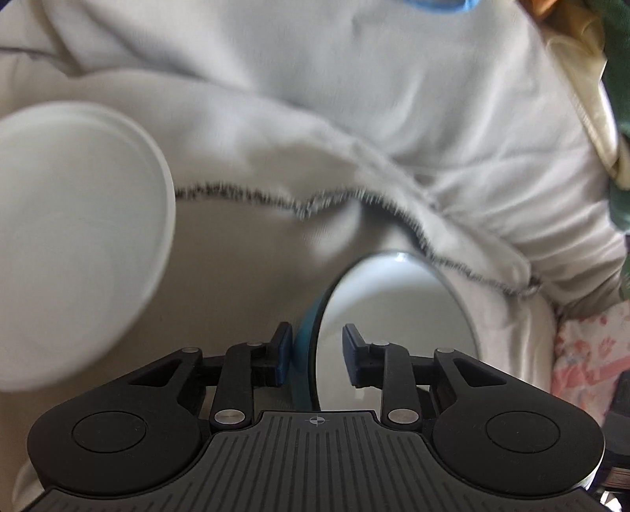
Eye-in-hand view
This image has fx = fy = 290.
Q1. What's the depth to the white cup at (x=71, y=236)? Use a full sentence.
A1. The white cup at (x=71, y=236) is at a depth of 15.0 cm.

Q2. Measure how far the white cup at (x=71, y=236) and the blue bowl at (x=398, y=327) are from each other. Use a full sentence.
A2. As the crow flies, the white cup at (x=71, y=236) to the blue bowl at (x=398, y=327) is 23.9 cm.

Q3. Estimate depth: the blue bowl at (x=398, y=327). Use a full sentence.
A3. From the lens, the blue bowl at (x=398, y=327) is about 19.8 cm away.

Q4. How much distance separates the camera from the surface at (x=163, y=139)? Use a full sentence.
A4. The surface at (x=163, y=139) has a depth from the camera of 20.2 cm.

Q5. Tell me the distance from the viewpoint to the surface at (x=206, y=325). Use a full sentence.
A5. From the viewpoint of this photo, the surface at (x=206, y=325) is 17.3 cm away.

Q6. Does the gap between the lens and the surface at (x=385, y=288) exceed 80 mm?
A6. Yes.

